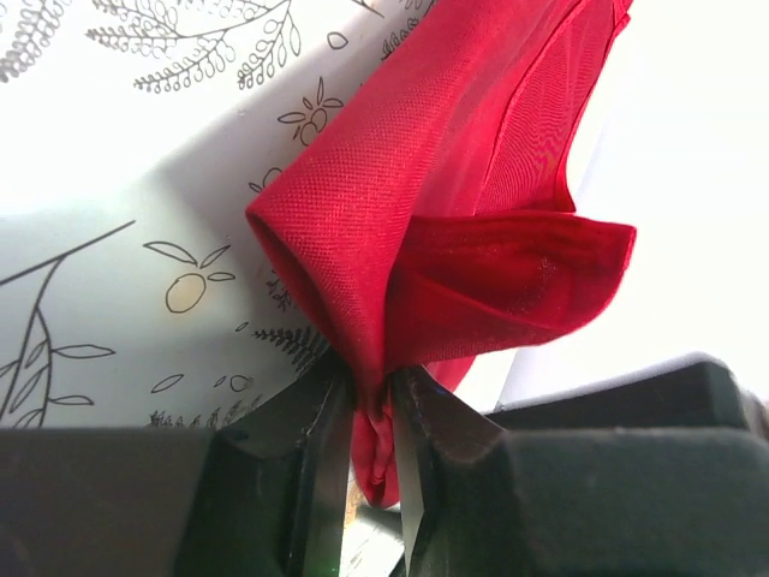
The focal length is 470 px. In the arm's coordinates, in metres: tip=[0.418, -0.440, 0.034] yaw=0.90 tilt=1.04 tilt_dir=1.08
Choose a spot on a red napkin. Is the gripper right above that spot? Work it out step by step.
Red napkin: pixel (423, 233)
Spot straight below the gripper: (351, 340)
Error right in the picture ≈ 0.014 m
Error up in the picture ≈ 0.038 m
Picture right, in the arm's axes = (cos(yaw), sin(yaw)) = (cos(0.90), sin(0.90)) = (0.622, 0.783)
Picture up, in the arm's axes = (-sin(yaw), cos(yaw)) = (-0.783, 0.622)
Move = error right × picture right + error up × picture up = 0.014 × (0.622, 0.783) + 0.038 × (-0.783, 0.622) = (-0.021, 0.035) m
Goal = tip + move = (0.418, -0.440) + (-0.021, 0.035) = (0.397, -0.405) m
Length of the move = √((-0.021)² + 0.035²) = 0.041 m
Lined up (within 0.02 m)? 0.041 ≥ 0.02, so no
